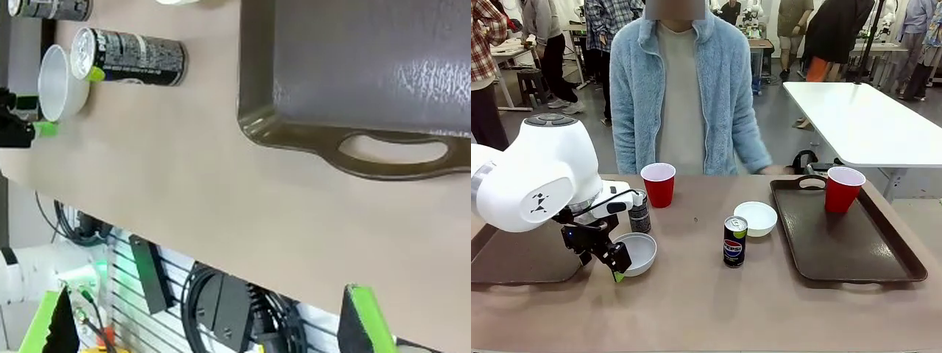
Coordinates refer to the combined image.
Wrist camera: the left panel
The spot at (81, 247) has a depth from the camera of nine hundred seventy-eight millimetres.
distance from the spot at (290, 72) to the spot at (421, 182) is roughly one hundred forty-seven millimetres
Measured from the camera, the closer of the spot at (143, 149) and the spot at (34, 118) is the spot at (143, 149).
